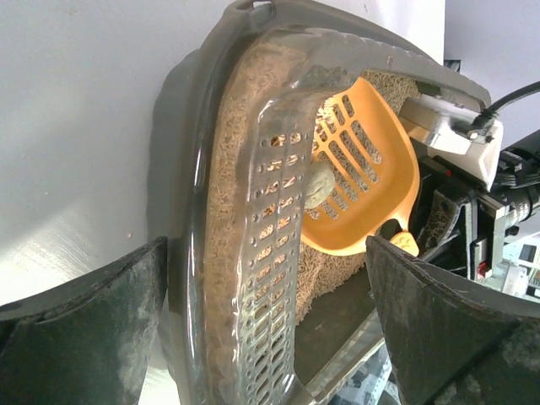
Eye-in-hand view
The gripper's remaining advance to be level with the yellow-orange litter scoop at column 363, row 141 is 103 mm.
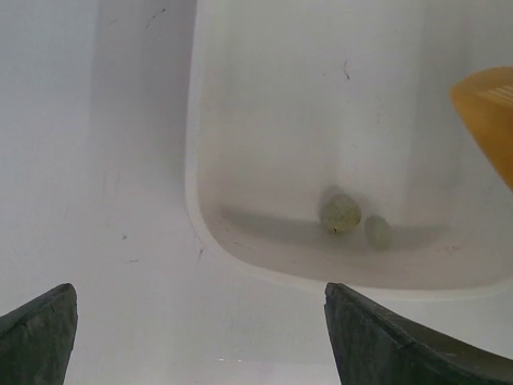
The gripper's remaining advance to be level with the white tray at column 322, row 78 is 262 mm.
